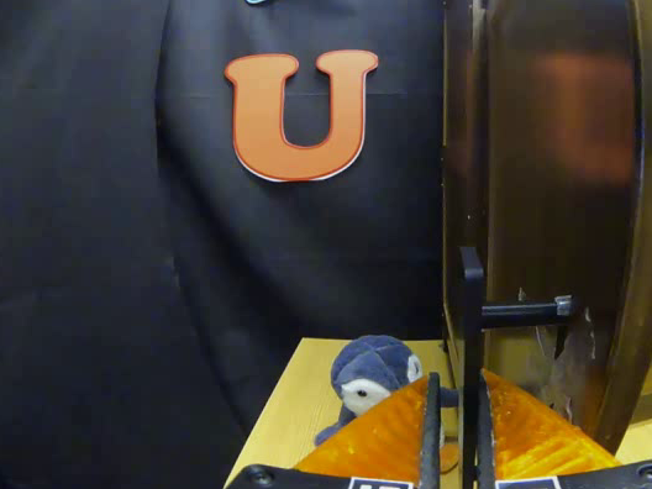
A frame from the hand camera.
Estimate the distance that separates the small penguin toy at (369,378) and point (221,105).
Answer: approx. 65.4 cm
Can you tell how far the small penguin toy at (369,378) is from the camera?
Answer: approx. 35.7 cm
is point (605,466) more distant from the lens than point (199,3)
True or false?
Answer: false
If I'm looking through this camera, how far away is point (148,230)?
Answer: approx. 73.5 cm
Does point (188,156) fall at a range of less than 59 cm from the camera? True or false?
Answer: false
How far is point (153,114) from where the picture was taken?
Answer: approx. 71.4 cm
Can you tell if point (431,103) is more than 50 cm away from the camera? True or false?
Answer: true
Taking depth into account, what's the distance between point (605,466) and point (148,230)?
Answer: approx. 79.6 cm
